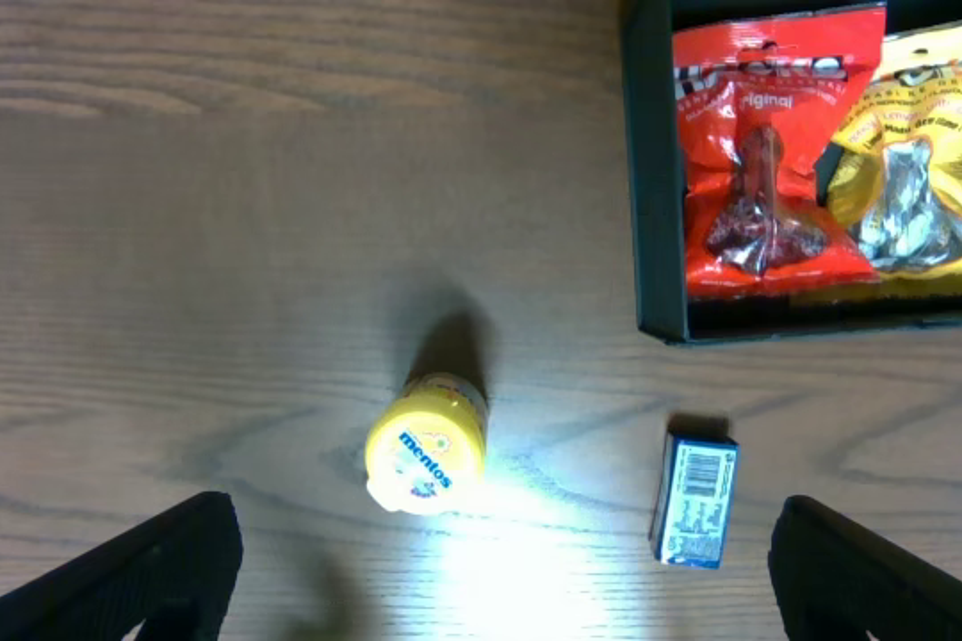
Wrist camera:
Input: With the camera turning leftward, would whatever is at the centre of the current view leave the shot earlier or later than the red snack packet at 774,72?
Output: later
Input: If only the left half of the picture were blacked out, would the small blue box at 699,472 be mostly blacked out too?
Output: no
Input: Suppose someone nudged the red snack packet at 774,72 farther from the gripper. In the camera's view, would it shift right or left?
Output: right
